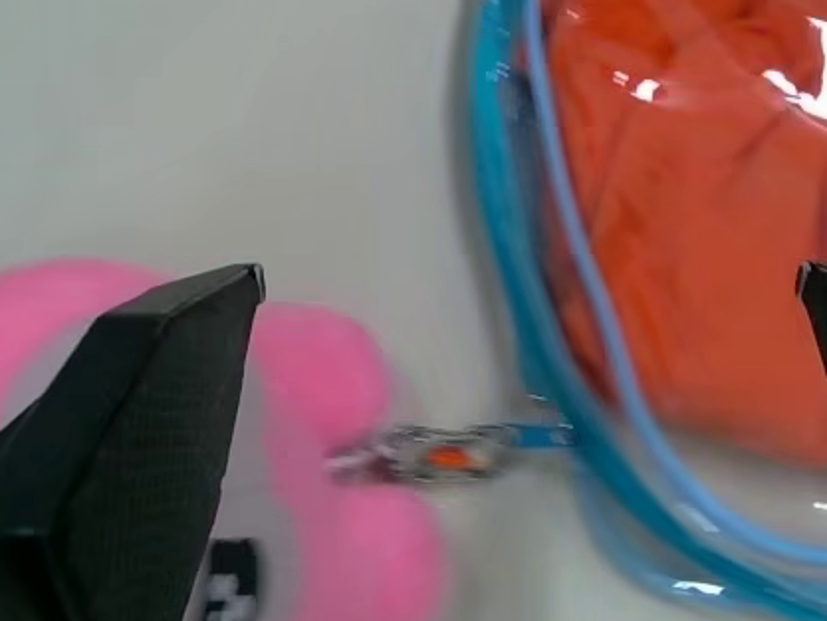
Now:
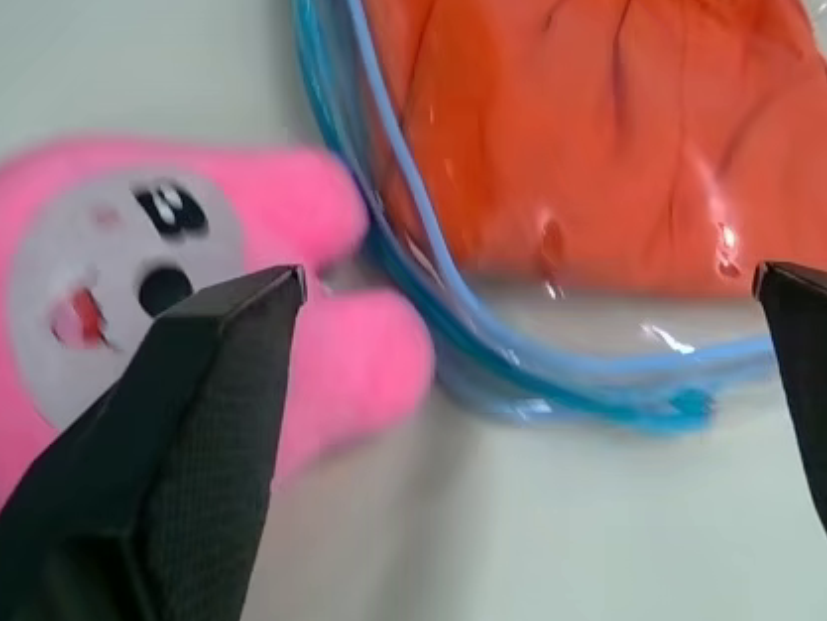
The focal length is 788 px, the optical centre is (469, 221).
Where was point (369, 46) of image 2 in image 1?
moved
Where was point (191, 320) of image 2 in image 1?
on the gripper
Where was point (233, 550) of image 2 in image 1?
on the gripper
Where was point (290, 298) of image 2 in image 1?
on the gripper
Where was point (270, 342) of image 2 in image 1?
on the gripper
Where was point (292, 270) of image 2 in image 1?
on the gripper
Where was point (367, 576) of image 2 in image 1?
out of view
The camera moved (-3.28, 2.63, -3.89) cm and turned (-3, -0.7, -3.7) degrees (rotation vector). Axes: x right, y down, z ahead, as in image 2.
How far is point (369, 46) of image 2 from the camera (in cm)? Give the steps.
Match in image 1: it moved, so can't triangulate
Depth ≈ 19.2 cm
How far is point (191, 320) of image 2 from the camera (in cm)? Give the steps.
Match in image 1: it moves with the camera, so can't triangulate
Depth ≈ 7.6 cm
